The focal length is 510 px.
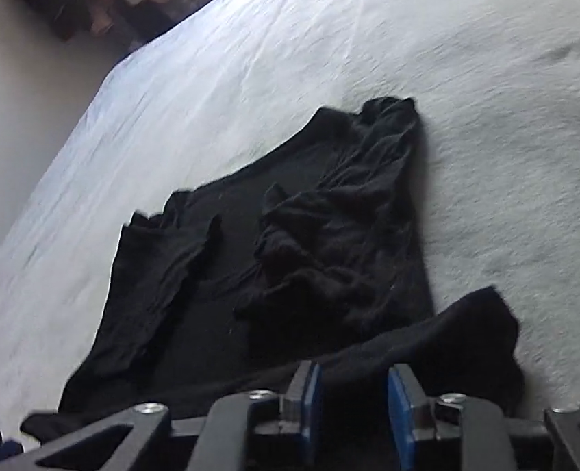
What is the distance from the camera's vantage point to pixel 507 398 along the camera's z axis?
163 mm

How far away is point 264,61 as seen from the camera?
642 mm

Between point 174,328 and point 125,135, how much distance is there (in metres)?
0.691

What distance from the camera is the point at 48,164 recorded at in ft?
6.899

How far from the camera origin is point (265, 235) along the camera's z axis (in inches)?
12.32

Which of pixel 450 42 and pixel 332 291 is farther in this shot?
pixel 450 42

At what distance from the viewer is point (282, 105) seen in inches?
19.80

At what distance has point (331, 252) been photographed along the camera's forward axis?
294 mm

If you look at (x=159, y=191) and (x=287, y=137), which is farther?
(x=159, y=191)

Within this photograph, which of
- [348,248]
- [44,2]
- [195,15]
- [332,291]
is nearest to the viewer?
[332,291]

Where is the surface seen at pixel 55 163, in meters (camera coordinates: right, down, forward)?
(-0.738, -0.225, 1.470)

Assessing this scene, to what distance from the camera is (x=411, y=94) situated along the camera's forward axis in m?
0.357

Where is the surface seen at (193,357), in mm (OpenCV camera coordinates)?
(-66, 81, 330)

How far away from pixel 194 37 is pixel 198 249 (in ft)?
3.187

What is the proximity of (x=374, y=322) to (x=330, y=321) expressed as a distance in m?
0.032

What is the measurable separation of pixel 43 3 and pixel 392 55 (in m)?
2.370

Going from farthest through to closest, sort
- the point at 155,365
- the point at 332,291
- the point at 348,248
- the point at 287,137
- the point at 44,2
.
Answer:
the point at 44,2 → the point at 287,137 → the point at 155,365 → the point at 348,248 → the point at 332,291

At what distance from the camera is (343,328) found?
24.5 centimetres

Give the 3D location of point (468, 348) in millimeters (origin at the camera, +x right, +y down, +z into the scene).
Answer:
(60, 38, 163)

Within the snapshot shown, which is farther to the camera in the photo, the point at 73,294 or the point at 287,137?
the point at 73,294

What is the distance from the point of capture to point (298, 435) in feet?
0.303

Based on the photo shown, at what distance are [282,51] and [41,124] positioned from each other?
189.6 cm

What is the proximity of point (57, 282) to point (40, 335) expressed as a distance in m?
0.097
